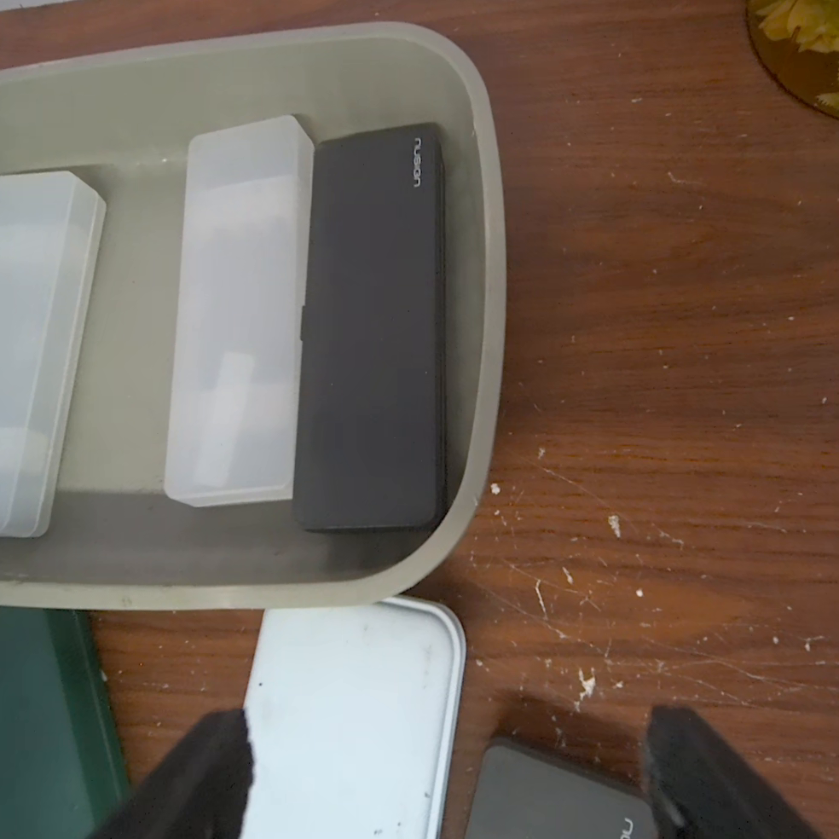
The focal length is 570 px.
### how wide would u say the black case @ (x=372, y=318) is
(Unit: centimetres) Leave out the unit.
7.1

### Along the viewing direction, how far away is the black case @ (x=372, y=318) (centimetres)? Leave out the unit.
28.3

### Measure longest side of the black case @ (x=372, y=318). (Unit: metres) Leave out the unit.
0.199

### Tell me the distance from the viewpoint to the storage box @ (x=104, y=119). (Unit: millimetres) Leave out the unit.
335

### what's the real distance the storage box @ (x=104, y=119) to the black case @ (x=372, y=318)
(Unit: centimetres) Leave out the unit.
20.6

